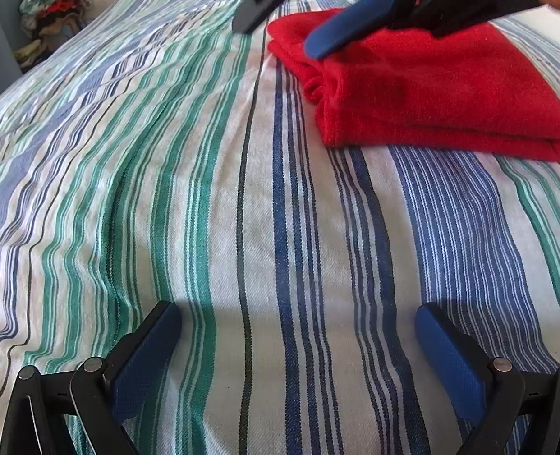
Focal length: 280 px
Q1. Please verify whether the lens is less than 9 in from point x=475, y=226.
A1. Yes

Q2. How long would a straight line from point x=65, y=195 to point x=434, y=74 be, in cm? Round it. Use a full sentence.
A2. Going straight from point x=65, y=195 to point x=434, y=74 covers 22 cm.

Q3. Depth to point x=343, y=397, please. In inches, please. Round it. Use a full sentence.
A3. Looking through the camera, point x=343, y=397 is about 3 in away.

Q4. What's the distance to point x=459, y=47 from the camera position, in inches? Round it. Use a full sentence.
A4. Measured from the camera, point x=459, y=47 is 5 in away.

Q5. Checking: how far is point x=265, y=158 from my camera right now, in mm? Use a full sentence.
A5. Point x=265, y=158 is at a depth of 121 mm.

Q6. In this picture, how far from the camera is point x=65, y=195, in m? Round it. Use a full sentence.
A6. The camera is separated from point x=65, y=195 by 0.12 m.

